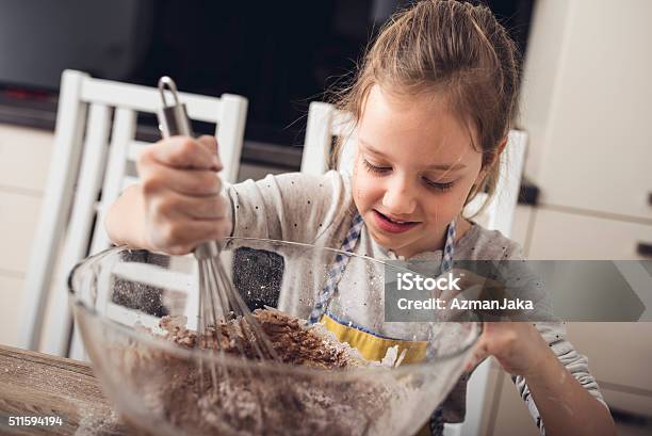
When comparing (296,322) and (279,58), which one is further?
(279,58)

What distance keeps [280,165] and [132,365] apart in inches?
43.8

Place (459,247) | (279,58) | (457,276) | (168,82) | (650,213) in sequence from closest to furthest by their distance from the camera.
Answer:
(168,82)
(457,276)
(459,247)
(650,213)
(279,58)

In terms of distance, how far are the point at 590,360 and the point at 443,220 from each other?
38.1 inches

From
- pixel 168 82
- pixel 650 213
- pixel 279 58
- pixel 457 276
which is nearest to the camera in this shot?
pixel 168 82

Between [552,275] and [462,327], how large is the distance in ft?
2.08

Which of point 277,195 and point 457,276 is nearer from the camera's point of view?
point 457,276

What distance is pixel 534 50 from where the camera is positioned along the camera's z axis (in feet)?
5.46

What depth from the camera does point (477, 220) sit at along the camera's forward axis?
1.01 m

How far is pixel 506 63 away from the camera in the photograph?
71 cm

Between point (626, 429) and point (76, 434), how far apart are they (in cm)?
135

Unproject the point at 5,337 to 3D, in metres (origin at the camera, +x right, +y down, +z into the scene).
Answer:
(-0.77, 0.29, 1.57)

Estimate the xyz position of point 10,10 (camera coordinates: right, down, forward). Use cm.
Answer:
(-89, -59, 184)

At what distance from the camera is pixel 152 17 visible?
1.88 m

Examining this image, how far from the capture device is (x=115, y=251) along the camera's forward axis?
448 millimetres

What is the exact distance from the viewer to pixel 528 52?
1.70 metres

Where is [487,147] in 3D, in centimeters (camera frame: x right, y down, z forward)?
(17, -7, 69)

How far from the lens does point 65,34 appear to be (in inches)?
72.6

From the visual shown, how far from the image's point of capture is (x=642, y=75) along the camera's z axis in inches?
53.5

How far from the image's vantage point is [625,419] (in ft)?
4.78

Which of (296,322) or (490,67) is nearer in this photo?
(296,322)

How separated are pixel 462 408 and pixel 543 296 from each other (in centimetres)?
16

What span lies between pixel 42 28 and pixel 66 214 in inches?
44.3
